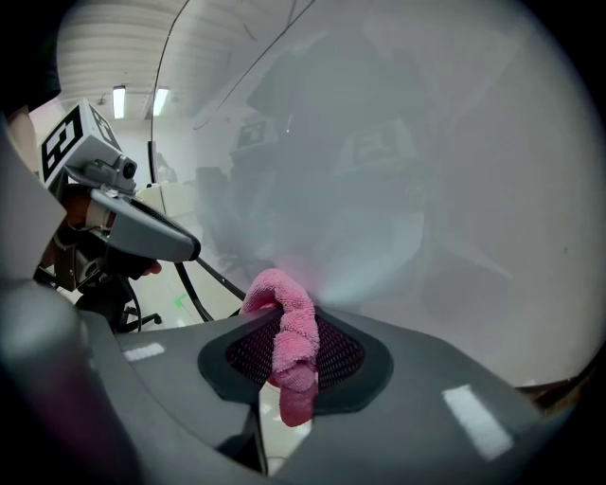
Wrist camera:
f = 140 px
Compute the norm of the vector from the spot at (173,310) to the spot at (191,241).
A) 1510 millimetres B) 856 millimetres C) 485 millimetres D) 275 millimetres
A)

Tell me how far into the scene the spot at (173,310) sits, measured from the camera.
A) 1743 millimetres B) 983 millimetres C) 555 millimetres D) 313 millimetres
B)

What's the depth of the spot at (191,241) in this frame?
A) 523 millimetres B) 113 millimetres C) 243 millimetres D) 1126 millimetres
B)

